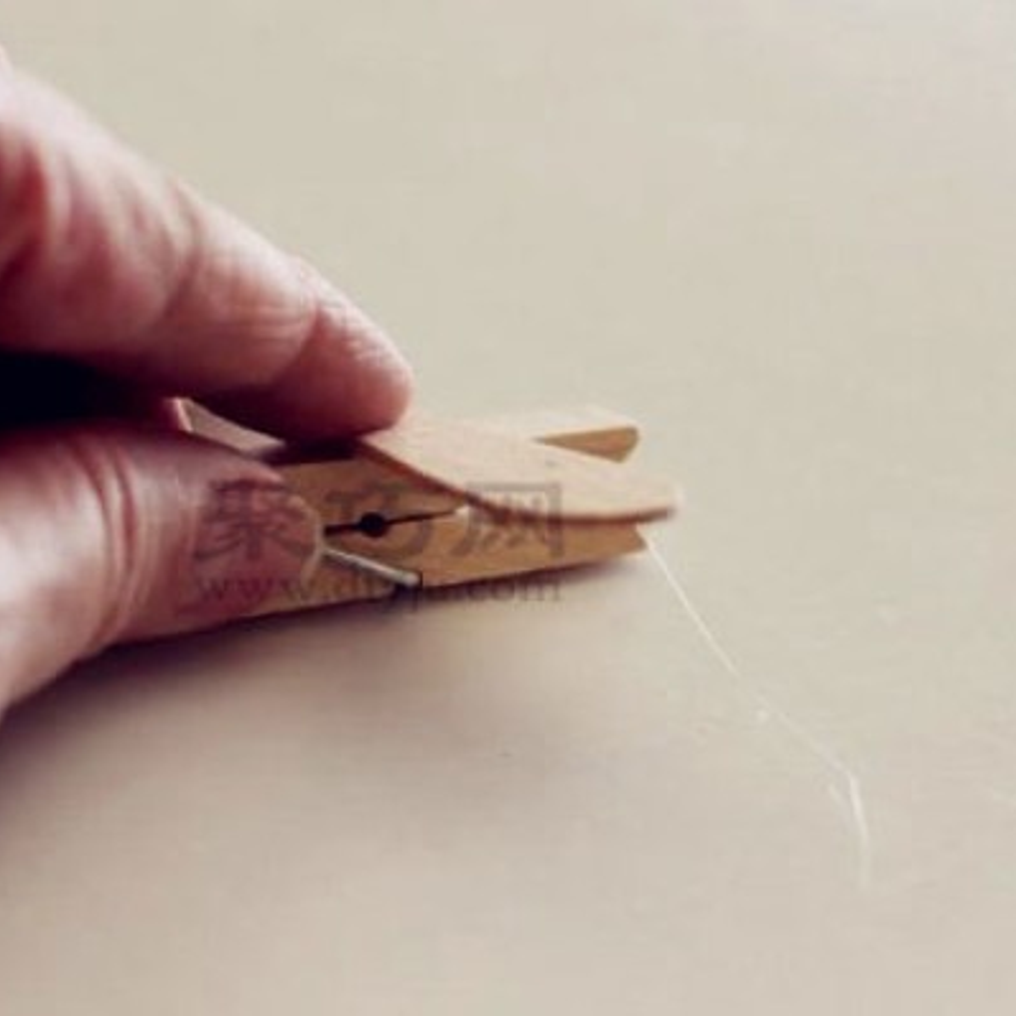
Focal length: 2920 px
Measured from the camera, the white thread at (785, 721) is 0.36 m away.
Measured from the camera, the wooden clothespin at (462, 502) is 0.37 m away.
